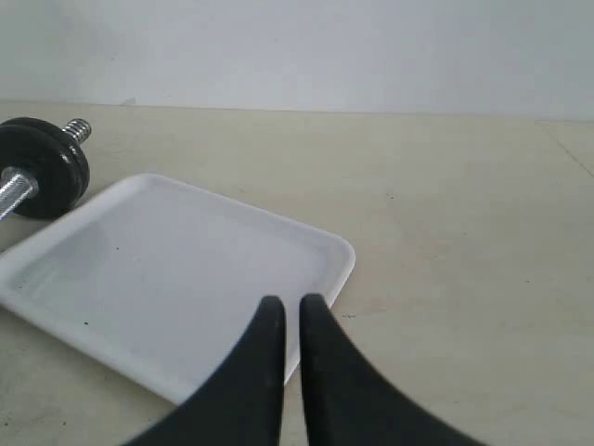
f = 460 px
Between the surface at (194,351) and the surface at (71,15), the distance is 49.3cm.
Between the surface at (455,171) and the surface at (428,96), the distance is 16.3cm.
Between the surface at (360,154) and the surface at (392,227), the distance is 14.8cm.
